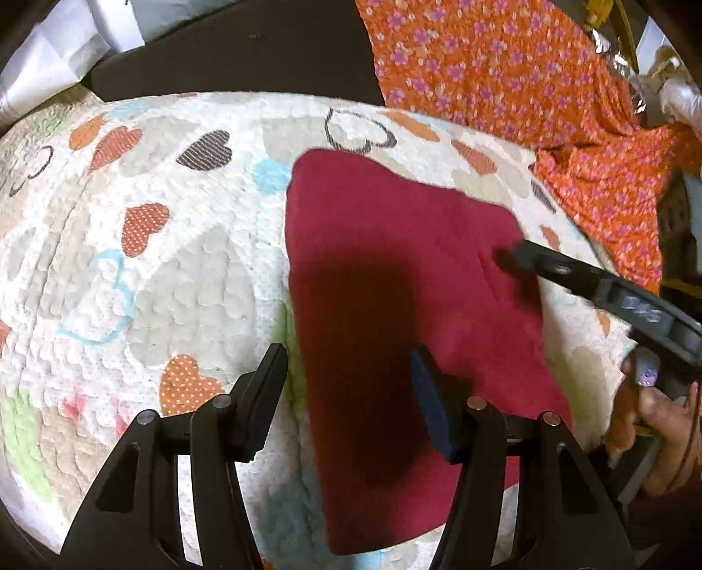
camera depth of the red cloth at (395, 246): 6.4 inches
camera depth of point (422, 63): 13.9 inches
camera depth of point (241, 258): 8.1 inches
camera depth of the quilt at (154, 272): 7.5 inches
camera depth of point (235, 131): 11.1 inches
